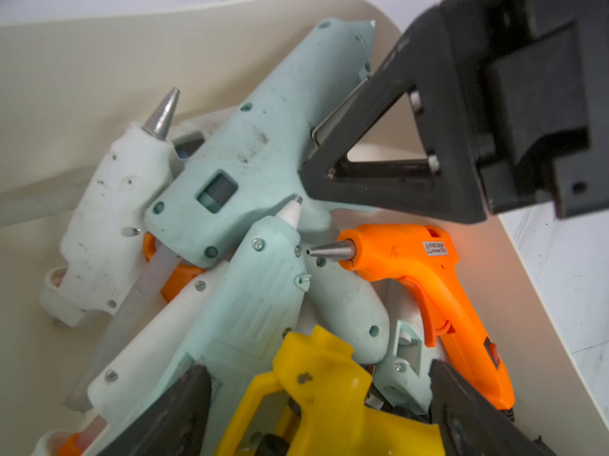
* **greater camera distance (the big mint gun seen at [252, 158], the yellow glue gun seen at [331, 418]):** big mint gun
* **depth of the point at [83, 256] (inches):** 4.8
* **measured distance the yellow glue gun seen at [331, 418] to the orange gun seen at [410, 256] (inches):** 3.2
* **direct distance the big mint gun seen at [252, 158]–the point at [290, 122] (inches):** 1.1
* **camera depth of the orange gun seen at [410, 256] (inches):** 5.1
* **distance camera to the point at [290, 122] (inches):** 5.0
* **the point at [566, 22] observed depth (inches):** 2.2
